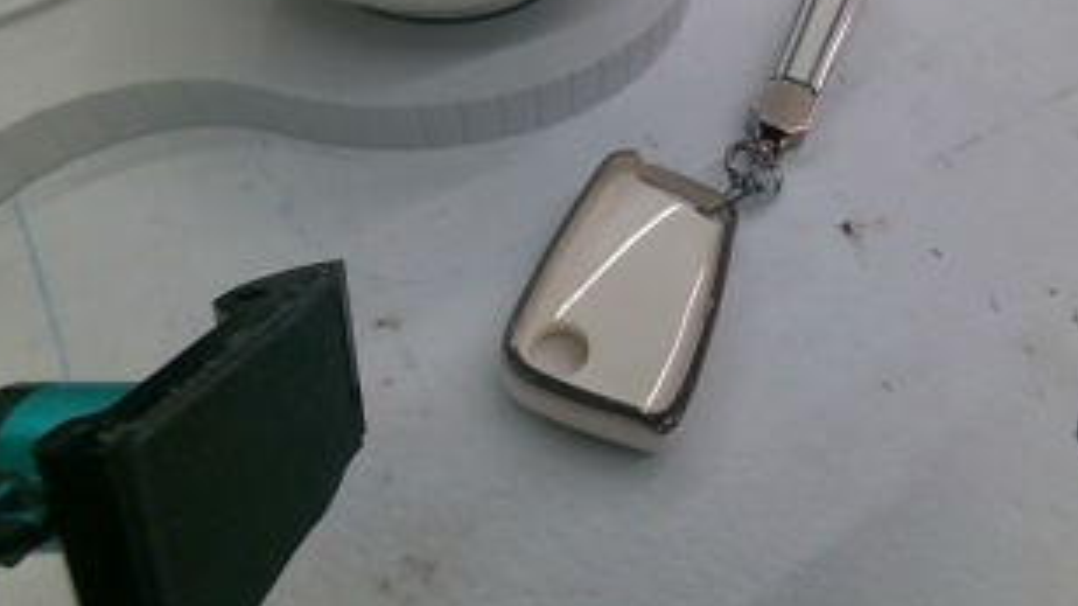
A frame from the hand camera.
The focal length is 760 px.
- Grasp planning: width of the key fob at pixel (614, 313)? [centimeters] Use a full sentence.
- The breadth of the key fob at pixel (614, 313) is about 3.9 centimeters.
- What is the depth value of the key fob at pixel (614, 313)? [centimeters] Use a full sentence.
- Measured from the camera, the key fob at pixel (614, 313) is 16.0 centimeters away.
